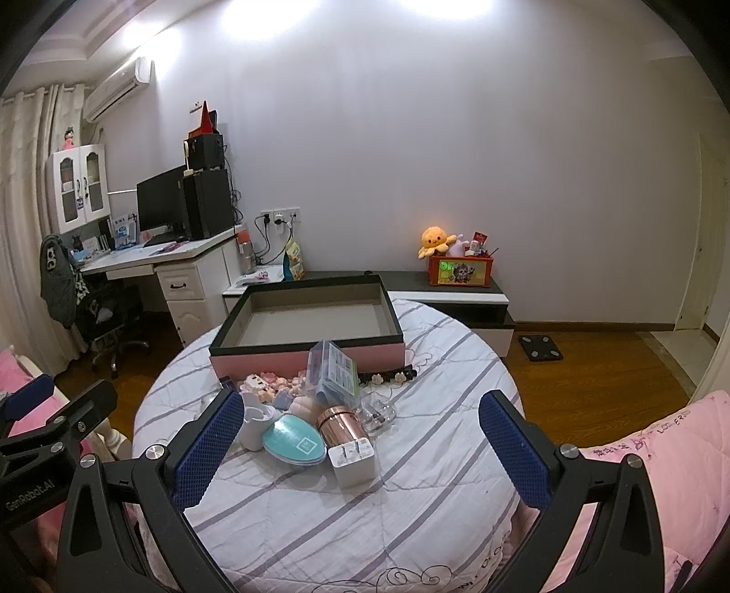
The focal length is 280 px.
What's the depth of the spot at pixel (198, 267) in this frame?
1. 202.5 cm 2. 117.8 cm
2
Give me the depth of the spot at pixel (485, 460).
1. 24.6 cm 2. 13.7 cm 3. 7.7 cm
1
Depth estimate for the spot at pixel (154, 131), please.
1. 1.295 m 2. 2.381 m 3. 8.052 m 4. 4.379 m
1
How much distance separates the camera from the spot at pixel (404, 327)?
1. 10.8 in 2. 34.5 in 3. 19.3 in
3
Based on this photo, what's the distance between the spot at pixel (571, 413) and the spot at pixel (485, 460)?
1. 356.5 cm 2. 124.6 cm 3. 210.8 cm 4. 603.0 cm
2
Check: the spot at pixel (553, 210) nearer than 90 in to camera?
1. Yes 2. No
1
